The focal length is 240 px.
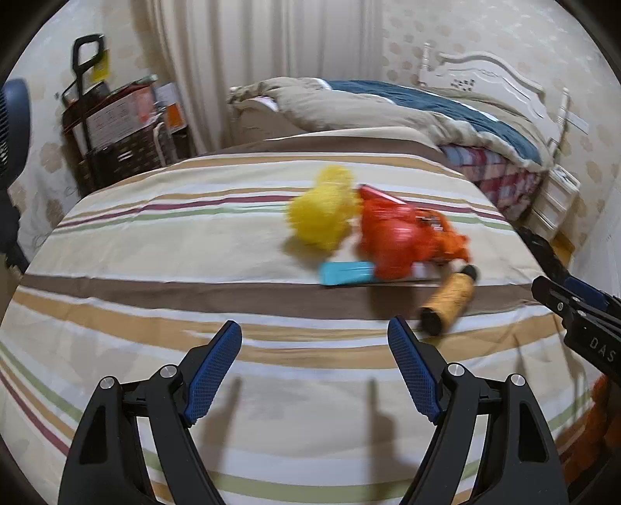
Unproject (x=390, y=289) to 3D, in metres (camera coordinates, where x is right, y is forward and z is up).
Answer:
(0.059, 0.172, -0.022)

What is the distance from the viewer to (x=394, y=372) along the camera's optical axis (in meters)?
0.129

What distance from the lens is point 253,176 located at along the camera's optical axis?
0.294 meters

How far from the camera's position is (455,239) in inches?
6.41

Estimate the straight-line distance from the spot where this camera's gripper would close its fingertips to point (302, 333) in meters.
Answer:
0.023

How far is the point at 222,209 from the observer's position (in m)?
0.245

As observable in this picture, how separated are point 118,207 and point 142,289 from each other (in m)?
0.209

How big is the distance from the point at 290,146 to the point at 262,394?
1.090ft

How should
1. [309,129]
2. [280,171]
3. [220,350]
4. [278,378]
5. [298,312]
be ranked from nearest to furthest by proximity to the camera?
[220,350] → [278,378] → [298,312] → [280,171] → [309,129]

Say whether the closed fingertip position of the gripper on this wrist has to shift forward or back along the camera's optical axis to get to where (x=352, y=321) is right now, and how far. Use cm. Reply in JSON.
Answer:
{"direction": "forward", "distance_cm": 2.4}

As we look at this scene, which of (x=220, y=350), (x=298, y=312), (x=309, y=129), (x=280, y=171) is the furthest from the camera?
(x=309, y=129)

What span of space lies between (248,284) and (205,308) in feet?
0.125

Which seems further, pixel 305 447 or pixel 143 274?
pixel 143 274

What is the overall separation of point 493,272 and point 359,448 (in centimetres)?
19.0

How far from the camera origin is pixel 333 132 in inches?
13.14

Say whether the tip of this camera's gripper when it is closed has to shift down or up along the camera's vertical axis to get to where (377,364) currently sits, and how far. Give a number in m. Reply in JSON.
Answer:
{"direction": "down", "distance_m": 0.029}

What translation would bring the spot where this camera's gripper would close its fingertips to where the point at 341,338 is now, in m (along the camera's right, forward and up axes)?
(0.019, 0.016, -0.015)

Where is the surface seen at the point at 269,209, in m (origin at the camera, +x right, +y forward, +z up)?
(-0.044, 0.241, 0.053)

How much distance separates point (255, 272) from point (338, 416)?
122mm

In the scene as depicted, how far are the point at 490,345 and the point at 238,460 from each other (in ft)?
0.603

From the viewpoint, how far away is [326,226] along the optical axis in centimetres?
17.8

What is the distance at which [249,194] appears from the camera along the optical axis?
0.265 meters

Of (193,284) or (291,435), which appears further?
(193,284)

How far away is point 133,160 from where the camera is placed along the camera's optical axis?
72.7 centimetres

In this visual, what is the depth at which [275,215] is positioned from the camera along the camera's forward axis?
23.5 cm

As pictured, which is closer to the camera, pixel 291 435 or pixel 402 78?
pixel 291 435

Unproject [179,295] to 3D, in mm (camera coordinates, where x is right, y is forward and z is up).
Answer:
(-105, 167, -27)
